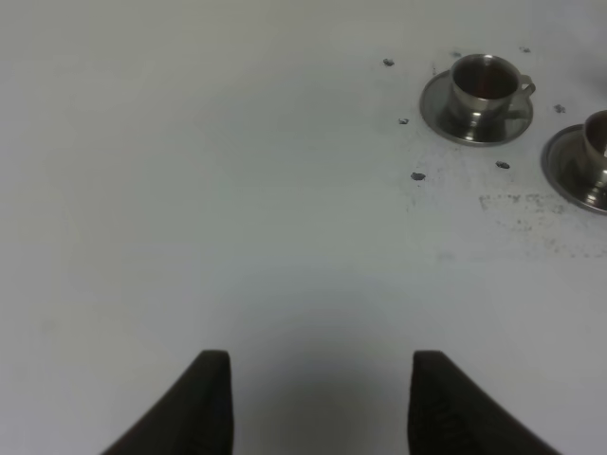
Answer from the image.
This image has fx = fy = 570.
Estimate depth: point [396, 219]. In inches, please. about 17.7 in
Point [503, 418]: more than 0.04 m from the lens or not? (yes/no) yes
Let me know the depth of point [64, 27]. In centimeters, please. about 57.4 cm
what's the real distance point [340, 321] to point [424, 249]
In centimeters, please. about 8.8 cm
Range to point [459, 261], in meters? about 0.429 m
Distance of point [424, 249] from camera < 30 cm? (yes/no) no
